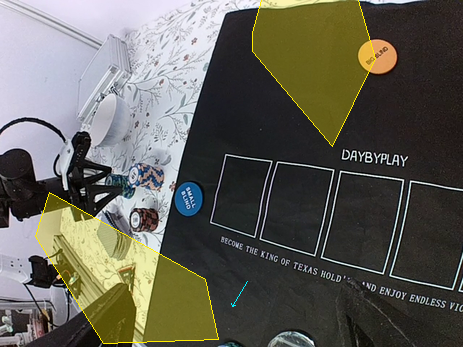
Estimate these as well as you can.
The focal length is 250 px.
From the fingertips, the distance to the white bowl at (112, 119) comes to 45 centimeters.
